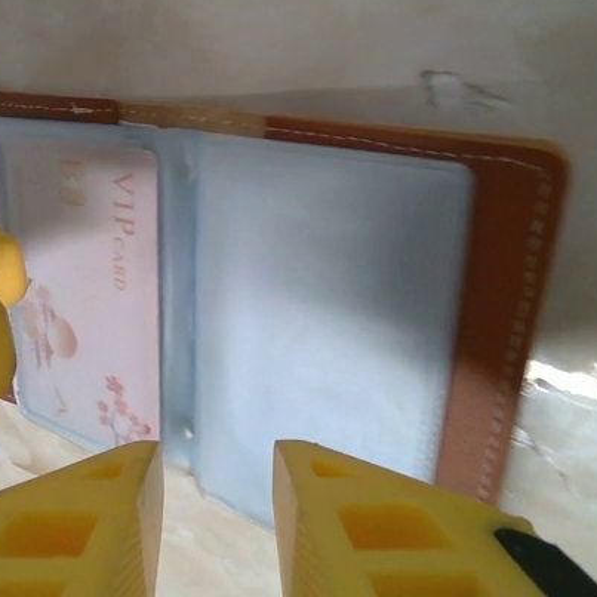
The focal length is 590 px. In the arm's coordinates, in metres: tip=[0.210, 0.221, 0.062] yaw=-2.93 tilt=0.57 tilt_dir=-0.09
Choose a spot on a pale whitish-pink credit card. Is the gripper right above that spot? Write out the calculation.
Pale whitish-pink credit card: at (82, 200)
Going straight down, the gripper lands at: (328, 349)
Gap right in the image ≈ -0.069 m
Gap up in the image ≈ 0.028 m
Image right, in the arm's axes = (cos(yaw), sin(yaw)) = (cos(-2.93), sin(-2.93)) = (-0.978, -0.210)
Image up, in the arm's axes = (-sin(yaw), cos(yaw)) = (0.210, -0.978)
Move = gap right × image right + gap up × image up = -0.069 × (-0.978, -0.210) + 0.028 × (0.210, -0.978) = (0.073, -0.013) m
Target = tip + move = (0.210, 0.221) + (0.073, -0.013) = (0.283, 0.208) m
Length of the move = √(0.073² + (-0.013)²) = 0.074 m
Lined up (within 0.02 m)? 0.074 ≥ 0.02, so no
